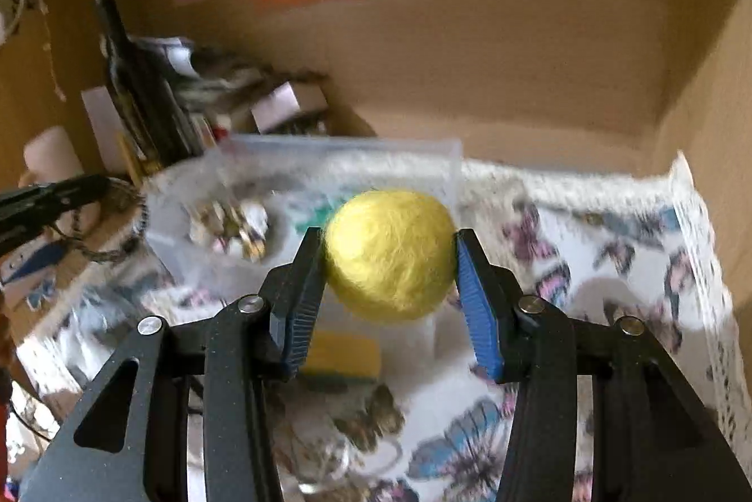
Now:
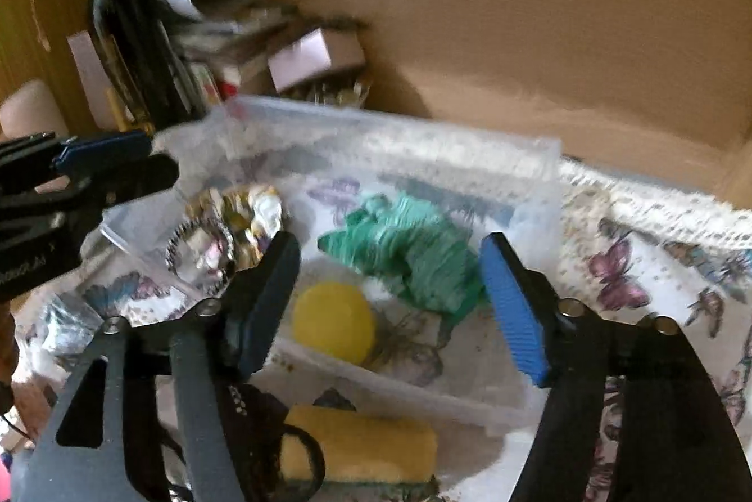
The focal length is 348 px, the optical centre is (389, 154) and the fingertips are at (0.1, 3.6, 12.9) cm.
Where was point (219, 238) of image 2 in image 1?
[220, 237]
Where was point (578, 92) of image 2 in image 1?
[494, 107]
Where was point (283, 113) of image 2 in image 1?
[265, 146]
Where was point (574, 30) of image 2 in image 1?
[484, 58]
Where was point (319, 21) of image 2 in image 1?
[288, 76]
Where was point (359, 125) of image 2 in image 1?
[324, 153]
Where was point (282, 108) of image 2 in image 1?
[264, 141]
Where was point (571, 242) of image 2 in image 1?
[491, 220]
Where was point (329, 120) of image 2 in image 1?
[301, 150]
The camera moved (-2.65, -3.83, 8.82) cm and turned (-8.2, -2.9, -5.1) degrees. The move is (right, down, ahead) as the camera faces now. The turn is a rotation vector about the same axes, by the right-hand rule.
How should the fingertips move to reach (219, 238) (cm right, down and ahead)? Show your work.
Match in image 1: (220, 237)
Lens distortion: noticeable, but triangulation still works here
With the camera's turn undone = (220, 237) rotated by (8.2, 2.9, 5.1) degrees = (240, 171)
Shift in y = 171 - 238 = -67 px
Pixels from centre = 171 - 154 = 17 px
Depth = (focal length * move down - pixels from centre * move ahead) / shift = (348 * (-3.83) - 17 * 8.82) / (-67) = (-1332.84 - 149.94) / (-67) = -1482.78 / (-67) = 22.1 cm
Right of the camera ≈ -12.1 cm
Down from the camera ≈ 6.0 cm
From the fingertips = (right, down, depth) - fingertips = (-12.1, 6.0, 22.1) - (0.1, 3.6, 12.9) = (-12.2, 2.4, 9.2) cm
Between the fingers? no
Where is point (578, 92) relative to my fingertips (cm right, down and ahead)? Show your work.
Match in image 1: (494, 107)
Lens distortion: too large to triangulate
Depth by eye ≈ 29.0 cm
Right of the camera ≈ 17.9 cm
Down from the camera ≈ -5.9 cm
From the fingertips = (right, down, depth) - fingertips = (17.9, -5.9, 29.0) - (0.1, 3.6, 12.9) = (17.8, -9.5, 16.1) cm
Between the fingers? no
